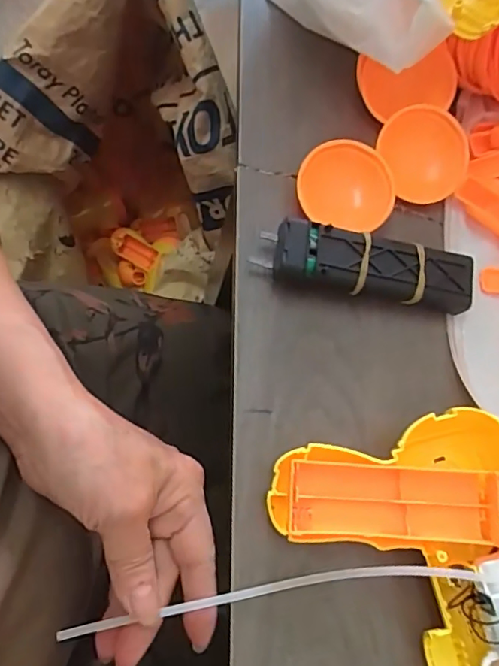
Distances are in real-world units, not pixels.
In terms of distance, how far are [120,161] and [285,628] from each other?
0.782 meters

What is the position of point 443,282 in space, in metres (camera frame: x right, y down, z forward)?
(0.105, -0.027, 0.287)

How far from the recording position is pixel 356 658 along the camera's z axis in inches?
9.96

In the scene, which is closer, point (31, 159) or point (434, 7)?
point (434, 7)

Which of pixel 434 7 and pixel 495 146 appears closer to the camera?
pixel 434 7

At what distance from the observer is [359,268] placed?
278 millimetres

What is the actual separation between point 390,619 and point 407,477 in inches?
2.62

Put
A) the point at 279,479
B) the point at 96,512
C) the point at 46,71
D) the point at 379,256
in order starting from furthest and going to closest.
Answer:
the point at 46,71, the point at 379,256, the point at 279,479, the point at 96,512

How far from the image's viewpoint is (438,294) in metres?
0.291

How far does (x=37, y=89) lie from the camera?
0.538 metres

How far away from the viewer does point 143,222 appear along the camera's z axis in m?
0.872

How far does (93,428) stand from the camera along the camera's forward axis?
238mm

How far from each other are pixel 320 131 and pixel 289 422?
167mm

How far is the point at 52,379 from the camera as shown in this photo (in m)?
0.244

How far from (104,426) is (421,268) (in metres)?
0.181

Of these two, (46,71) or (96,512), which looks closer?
(96,512)

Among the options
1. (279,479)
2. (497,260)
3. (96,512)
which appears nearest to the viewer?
(96,512)

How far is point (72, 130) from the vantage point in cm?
57.7

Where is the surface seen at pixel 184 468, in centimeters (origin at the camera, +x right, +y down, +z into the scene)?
(-3.1, 6.5, 25.5)

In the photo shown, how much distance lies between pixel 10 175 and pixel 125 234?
213 mm

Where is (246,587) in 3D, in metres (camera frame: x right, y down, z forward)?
(-0.002, 0.120, 0.251)

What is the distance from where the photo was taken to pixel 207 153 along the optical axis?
21.24 inches

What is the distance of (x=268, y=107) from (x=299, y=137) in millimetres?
31
